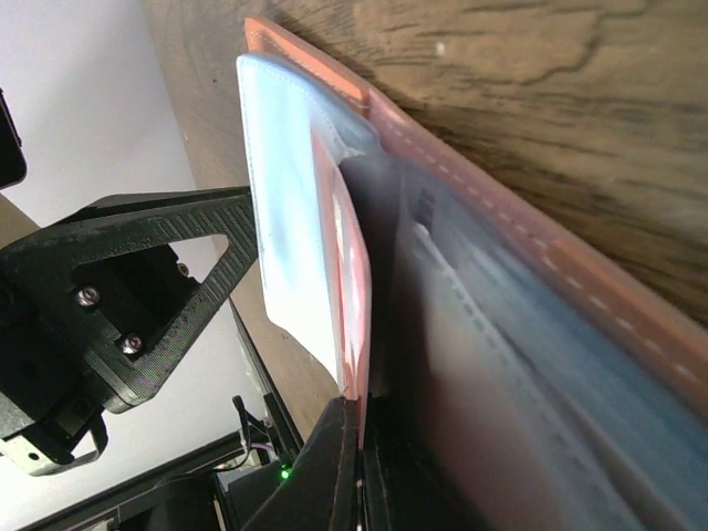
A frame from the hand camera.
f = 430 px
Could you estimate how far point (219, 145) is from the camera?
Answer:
Approximately 24.8 cm.
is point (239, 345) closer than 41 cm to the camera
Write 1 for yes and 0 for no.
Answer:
0
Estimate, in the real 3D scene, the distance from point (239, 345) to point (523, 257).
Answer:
Best guess: 68.0 cm.
